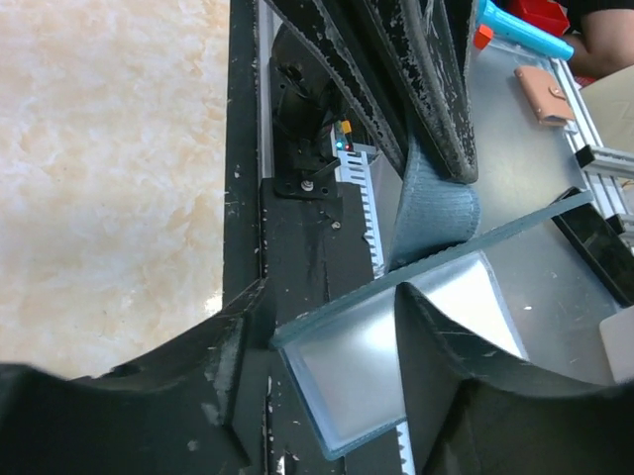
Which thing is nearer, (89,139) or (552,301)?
(89,139)

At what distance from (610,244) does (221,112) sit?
54.2 centimetres

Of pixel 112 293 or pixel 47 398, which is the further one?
pixel 112 293

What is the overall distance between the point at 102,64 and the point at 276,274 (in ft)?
0.943

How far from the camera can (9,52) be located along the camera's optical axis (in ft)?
1.380

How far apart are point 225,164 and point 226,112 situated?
0.236ft

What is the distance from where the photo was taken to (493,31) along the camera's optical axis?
718 millimetres

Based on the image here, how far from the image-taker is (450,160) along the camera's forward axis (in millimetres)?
100

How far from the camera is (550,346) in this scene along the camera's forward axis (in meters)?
0.481

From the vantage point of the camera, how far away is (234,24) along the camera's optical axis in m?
0.547

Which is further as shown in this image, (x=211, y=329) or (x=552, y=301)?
(x=552, y=301)

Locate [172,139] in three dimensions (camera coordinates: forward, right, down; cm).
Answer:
(44.1, -14.7, -10.1)

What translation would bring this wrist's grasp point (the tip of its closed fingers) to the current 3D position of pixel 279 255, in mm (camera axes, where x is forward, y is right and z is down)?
(273, -41, -1)

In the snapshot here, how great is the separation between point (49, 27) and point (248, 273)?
0.333 meters

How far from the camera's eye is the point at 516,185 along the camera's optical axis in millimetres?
587

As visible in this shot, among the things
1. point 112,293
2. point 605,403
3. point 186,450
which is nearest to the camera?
point 605,403

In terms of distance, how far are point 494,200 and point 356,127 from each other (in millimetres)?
208

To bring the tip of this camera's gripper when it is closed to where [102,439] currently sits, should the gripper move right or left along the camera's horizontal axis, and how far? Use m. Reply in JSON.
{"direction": "left", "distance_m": 0.029}

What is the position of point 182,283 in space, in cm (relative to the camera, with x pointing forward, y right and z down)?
(38.0, -11.8, 4.0)

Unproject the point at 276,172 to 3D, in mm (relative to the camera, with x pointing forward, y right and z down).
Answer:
(456, -42, -69)

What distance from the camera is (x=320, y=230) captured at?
447 mm

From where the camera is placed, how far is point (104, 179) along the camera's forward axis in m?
0.397

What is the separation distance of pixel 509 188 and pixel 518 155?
74 millimetres

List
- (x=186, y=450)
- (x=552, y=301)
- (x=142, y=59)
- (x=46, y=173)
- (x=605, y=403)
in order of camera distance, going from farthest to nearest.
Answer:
(x=552, y=301) > (x=142, y=59) > (x=46, y=173) > (x=186, y=450) > (x=605, y=403)

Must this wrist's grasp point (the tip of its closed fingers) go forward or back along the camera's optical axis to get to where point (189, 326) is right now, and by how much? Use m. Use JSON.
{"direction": "forward", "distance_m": 0.218}

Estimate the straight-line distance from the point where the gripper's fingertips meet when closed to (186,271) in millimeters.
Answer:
266

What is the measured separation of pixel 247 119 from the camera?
0.487 m
